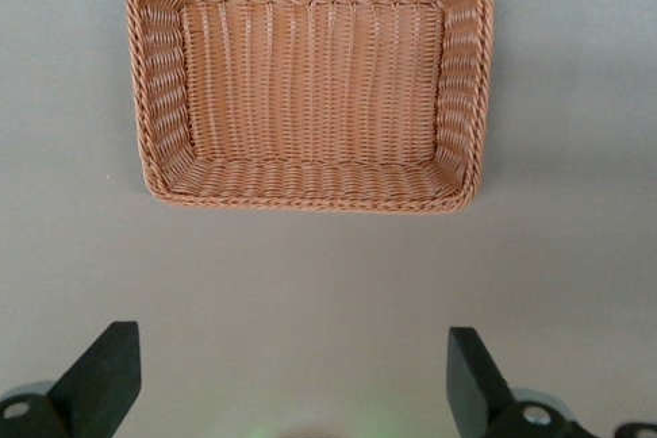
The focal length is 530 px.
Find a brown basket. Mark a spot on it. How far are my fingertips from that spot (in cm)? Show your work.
Where the fingertips would meet: at (294, 355), depth ≈ 16.4 cm
Brown basket: at (310, 84), depth ≈ 56.7 cm
Forward = object depth − fingertip depth = 56.7 − 16.4 = 40.3 cm
Right of the fingertips ≈ -0.8 cm
Down from the fingertips ≈ -14.1 cm
Straight-line distance = √(forward² + right² + down²) = √(40.3² + (-0.8)² + (-14.1)²) = 42.7 cm
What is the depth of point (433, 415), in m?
0.688
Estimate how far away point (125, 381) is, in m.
0.141
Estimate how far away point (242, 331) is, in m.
0.661
